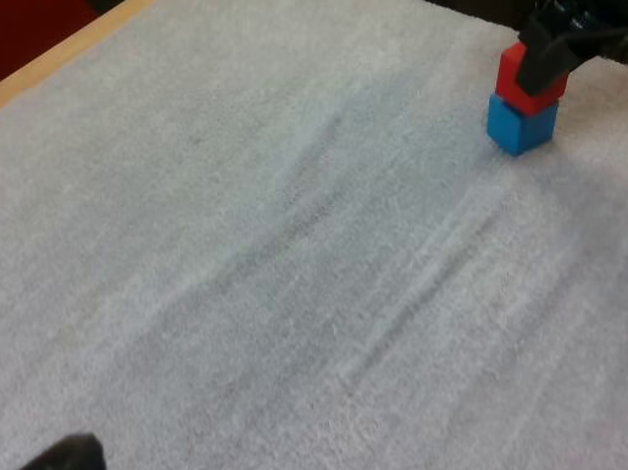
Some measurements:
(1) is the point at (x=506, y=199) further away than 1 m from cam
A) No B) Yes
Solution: A) No
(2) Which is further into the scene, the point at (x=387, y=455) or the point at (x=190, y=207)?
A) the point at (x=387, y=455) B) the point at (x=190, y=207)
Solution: B) the point at (x=190, y=207)
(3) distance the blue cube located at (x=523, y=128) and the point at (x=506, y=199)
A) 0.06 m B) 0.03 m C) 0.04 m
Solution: A) 0.06 m
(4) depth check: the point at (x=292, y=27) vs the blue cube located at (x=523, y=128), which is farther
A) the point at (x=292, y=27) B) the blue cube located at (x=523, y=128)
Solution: A) the point at (x=292, y=27)
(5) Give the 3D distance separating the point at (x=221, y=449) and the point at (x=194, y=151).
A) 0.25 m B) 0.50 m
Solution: A) 0.25 m
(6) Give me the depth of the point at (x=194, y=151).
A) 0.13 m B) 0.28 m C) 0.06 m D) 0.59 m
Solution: D) 0.59 m
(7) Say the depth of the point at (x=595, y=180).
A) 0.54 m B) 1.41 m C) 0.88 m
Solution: A) 0.54 m
